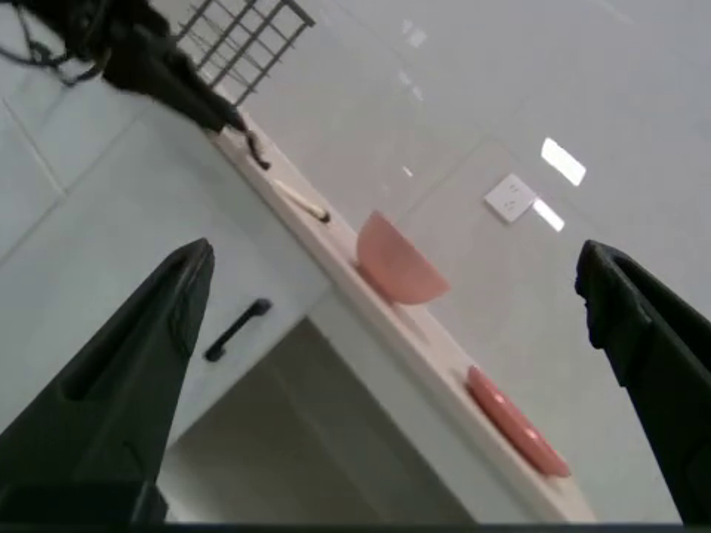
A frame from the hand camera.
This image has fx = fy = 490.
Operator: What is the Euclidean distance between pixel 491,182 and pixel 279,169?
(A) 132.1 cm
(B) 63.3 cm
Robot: B
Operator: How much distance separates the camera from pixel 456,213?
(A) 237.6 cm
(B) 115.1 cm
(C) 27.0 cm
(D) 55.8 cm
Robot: B
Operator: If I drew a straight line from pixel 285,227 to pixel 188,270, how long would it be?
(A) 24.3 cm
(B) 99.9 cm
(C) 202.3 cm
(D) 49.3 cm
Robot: D
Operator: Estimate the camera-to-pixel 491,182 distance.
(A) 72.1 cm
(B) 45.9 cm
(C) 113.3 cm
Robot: C
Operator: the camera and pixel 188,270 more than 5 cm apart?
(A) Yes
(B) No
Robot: A
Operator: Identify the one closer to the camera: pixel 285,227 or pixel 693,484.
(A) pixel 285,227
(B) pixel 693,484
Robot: B
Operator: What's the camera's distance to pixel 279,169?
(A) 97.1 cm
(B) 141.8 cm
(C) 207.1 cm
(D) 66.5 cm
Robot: D
